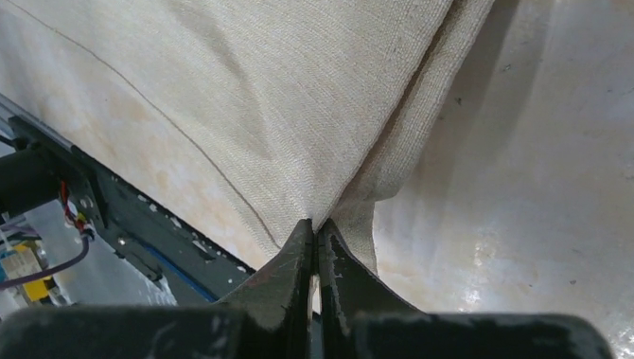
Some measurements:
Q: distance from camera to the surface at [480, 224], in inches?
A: 5.8 inches, roughly.
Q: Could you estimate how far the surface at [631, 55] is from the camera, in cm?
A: The surface at [631, 55] sits about 9.7 centimetres away.
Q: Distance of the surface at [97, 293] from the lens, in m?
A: It's about 0.623 metres away.
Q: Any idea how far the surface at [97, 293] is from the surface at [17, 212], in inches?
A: Straight line: 9.4 inches.
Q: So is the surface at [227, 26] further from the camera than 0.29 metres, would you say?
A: no
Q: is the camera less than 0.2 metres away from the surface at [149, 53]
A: no
